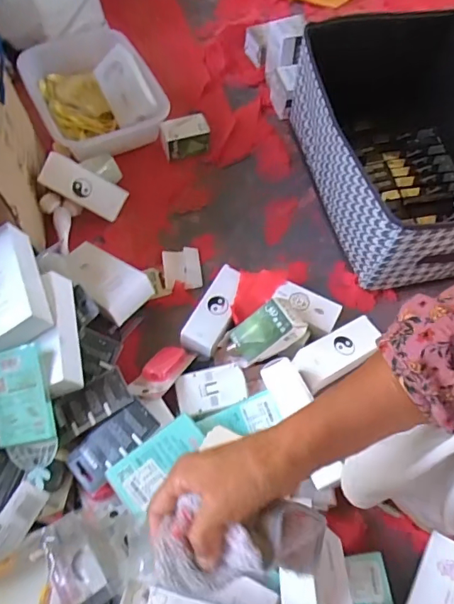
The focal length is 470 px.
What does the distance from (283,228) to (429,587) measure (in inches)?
21.76

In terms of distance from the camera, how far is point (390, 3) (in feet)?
3.764

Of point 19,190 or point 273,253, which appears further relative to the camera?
point 273,253

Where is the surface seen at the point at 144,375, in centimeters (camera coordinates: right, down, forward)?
(-10.8, 9.7, 61.0)

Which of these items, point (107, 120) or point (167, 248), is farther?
point (107, 120)

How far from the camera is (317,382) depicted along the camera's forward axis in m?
0.618

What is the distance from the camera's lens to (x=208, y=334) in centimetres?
64.4

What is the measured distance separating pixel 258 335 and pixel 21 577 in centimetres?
36.5

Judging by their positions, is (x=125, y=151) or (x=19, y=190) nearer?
(x=19, y=190)

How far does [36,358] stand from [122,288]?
0.166 m

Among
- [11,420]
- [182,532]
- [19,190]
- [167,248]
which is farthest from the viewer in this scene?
[167,248]

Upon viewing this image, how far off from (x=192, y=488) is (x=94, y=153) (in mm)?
654

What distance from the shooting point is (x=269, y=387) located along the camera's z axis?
0.568 m

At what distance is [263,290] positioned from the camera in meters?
0.684

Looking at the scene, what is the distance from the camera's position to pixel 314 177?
0.818 meters

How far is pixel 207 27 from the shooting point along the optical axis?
1020 millimetres

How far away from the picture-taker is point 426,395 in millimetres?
323

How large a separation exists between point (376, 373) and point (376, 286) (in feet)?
1.313

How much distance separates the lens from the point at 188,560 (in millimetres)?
312

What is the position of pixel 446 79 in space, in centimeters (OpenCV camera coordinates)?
(41.5, -42.2, 88.0)

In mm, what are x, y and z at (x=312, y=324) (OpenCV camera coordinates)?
(120, 32, 657)

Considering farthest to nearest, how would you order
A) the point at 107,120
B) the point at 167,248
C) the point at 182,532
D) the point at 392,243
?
the point at 107,120 > the point at 167,248 > the point at 392,243 > the point at 182,532

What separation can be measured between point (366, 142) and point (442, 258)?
305 millimetres
